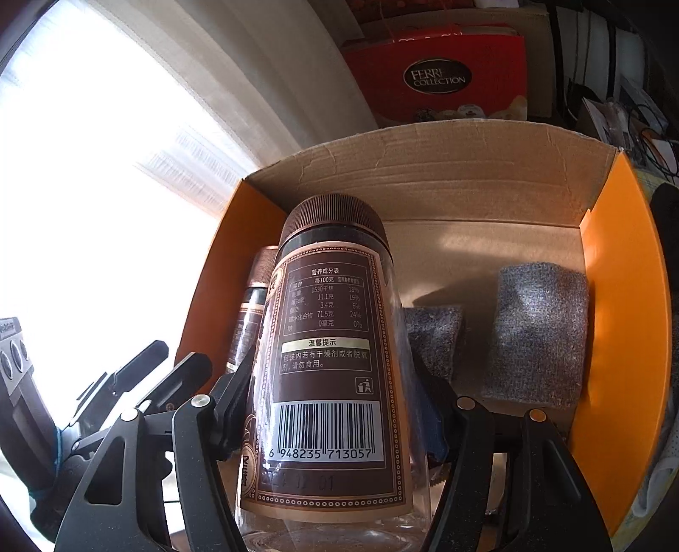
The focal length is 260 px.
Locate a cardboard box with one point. (467, 170)
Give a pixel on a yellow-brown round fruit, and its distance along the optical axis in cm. I can't tell, because I don't see any yellow-brown round fruit.
